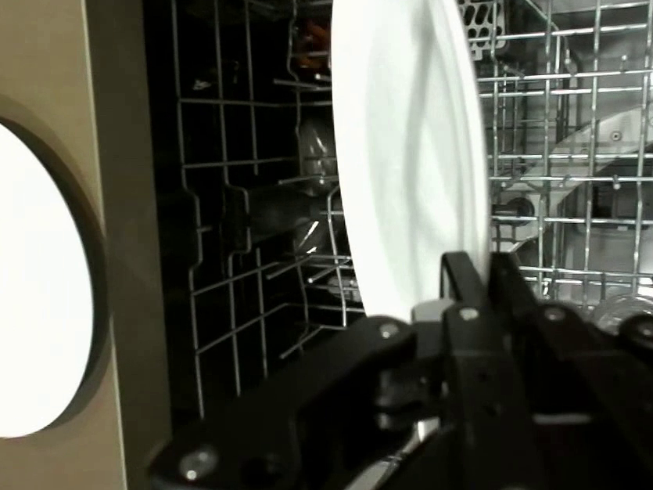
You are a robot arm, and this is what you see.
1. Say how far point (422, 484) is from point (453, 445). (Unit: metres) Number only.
0.008
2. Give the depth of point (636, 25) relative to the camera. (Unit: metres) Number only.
0.458
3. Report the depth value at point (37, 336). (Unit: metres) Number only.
0.344
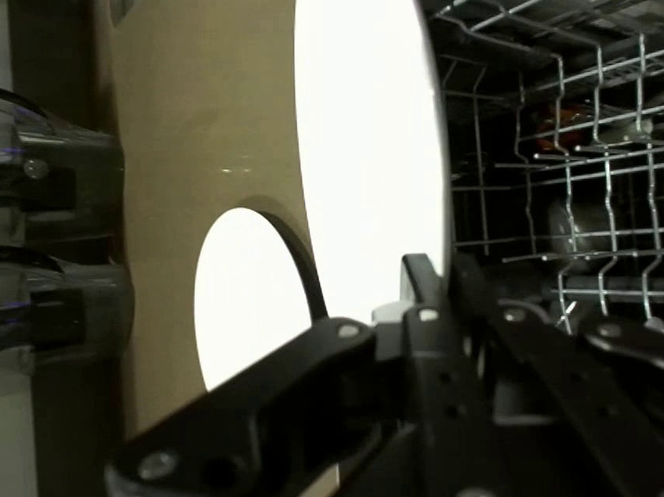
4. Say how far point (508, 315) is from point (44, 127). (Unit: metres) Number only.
0.736
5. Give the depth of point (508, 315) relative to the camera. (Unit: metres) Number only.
0.130
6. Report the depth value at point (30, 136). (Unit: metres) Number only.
0.718
